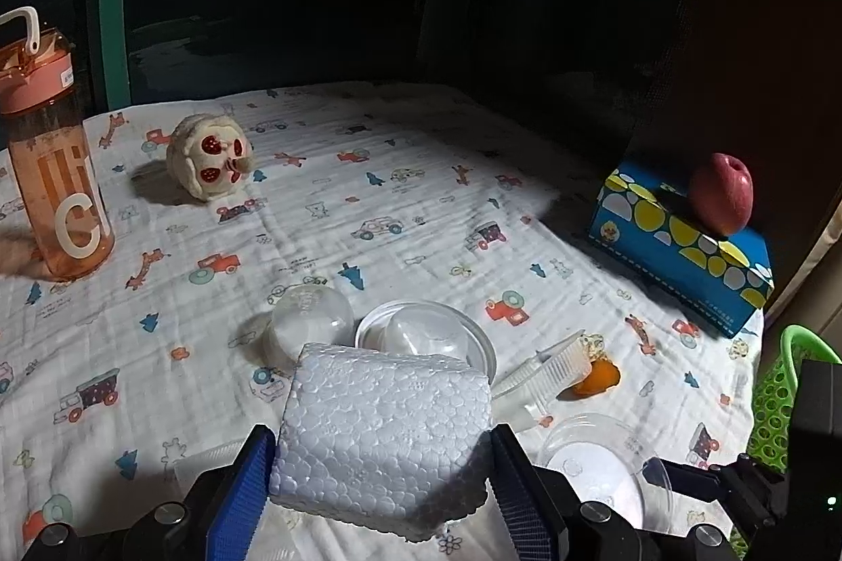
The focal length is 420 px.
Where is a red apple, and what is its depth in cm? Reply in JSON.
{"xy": [719, 188], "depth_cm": 29.0}
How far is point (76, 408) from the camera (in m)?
0.221
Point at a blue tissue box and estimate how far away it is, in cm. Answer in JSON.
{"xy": [723, 277], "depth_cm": 31.5}
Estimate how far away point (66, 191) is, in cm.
24.5
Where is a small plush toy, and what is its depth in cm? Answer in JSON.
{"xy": [208, 158], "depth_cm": 34.4}
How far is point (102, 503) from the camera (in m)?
0.185
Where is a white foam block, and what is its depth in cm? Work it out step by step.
Position in the image: (381, 439)
Edges: (283, 418), (490, 461)
Size in the image = sqrt((490 - 283)^2 + (461 - 418)^2) = 211 px
True size: about 5.8 cm
Distance from the camera = focal length * true size / size in the image = 420 * 5.8 / 211 = 11.5 cm
